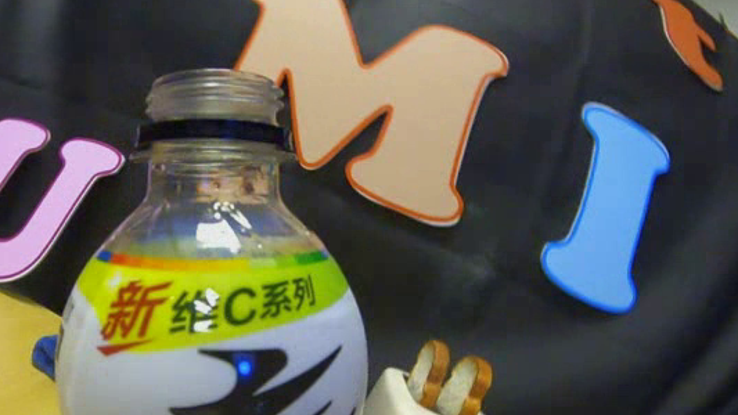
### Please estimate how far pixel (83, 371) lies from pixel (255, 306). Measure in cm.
Around 3.0 cm.

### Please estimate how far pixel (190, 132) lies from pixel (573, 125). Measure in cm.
Around 65.8 cm.

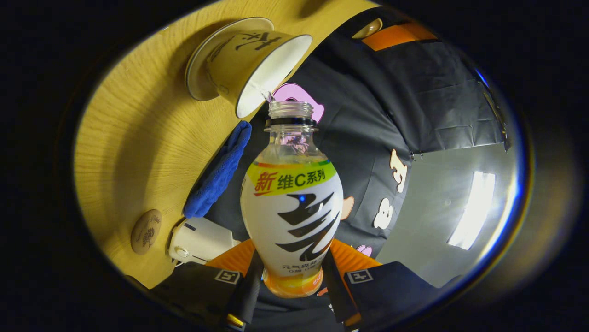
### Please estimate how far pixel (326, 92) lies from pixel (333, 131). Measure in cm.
Around 27.1 cm.

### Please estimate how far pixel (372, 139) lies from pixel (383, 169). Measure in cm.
Around 26.5 cm.

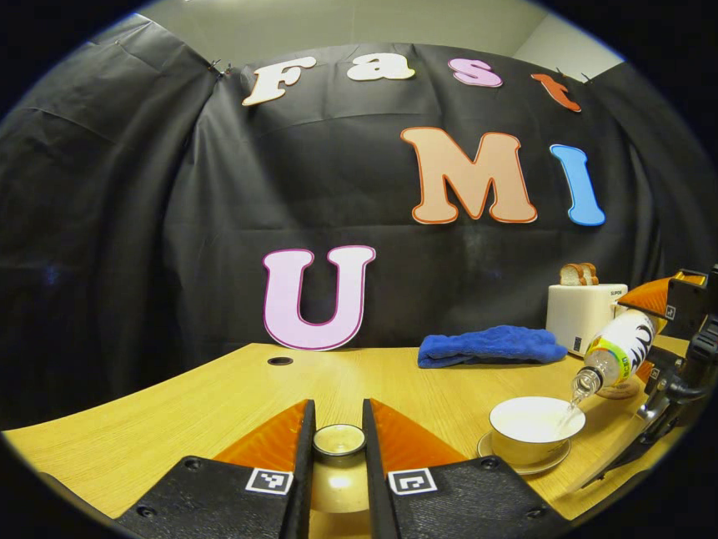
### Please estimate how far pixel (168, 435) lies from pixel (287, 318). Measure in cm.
Around 47.5 cm.

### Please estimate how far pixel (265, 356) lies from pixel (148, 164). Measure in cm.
Around 62.9 cm.

